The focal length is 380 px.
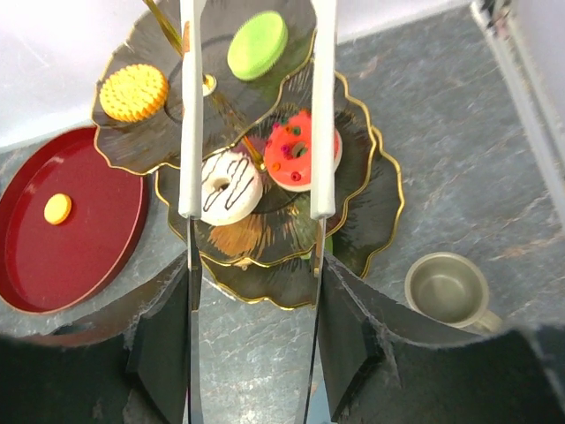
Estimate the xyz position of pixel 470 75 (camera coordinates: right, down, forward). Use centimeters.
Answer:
(22.1, -16.1, 46.2)

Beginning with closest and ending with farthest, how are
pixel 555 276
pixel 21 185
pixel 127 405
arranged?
pixel 127 405, pixel 555 276, pixel 21 185

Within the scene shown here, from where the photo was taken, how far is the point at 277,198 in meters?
0.335

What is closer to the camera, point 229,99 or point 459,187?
point 229,99

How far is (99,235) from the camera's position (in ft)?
1.797

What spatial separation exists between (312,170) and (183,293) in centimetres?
5.5

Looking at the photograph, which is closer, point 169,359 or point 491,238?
point 169,359

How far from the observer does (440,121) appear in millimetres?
454

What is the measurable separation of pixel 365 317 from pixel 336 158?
0.245 metres

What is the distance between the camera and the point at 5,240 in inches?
23.76

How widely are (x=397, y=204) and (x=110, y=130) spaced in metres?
0.281

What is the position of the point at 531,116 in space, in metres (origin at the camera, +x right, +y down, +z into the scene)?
(0.269, -0.104, 0.428)

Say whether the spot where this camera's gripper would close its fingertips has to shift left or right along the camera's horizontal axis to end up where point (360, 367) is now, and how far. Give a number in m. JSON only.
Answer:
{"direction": "right", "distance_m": 0.026}

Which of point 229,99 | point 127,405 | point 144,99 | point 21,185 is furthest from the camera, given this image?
point 21,185

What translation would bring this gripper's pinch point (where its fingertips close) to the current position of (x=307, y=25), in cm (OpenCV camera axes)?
(2.5, -12.8, 7.7)

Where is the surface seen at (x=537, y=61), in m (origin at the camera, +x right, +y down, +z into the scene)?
(0.291, -0.173, 0.452)

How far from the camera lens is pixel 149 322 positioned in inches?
3.03

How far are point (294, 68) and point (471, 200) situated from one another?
0.924 feet

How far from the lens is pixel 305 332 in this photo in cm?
41.6

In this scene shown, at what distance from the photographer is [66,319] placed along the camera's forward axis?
20.45 inches

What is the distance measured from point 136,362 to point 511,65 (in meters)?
0.526

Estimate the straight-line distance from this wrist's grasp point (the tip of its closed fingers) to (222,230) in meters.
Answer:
0.194

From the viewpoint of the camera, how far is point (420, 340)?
0.065 meters

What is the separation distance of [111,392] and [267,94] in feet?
0.618

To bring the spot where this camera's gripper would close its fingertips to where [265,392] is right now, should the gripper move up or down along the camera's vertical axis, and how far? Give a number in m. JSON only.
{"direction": "down", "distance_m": 0.176}

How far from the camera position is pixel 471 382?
4.5 cm

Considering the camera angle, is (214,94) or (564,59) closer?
(214,94)
